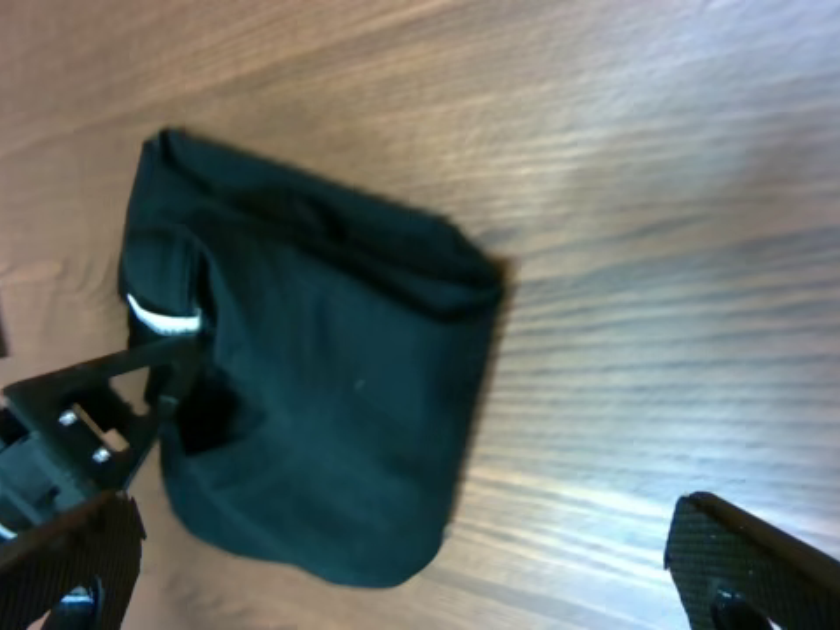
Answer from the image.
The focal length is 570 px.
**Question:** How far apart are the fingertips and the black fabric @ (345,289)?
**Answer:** Approximately 197 mm.

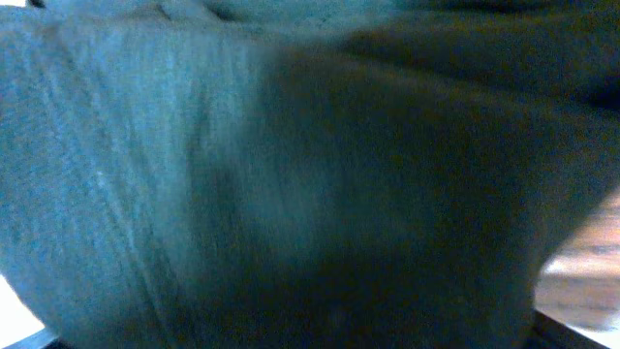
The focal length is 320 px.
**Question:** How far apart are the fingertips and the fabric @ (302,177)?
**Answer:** Approximately 33 mm.

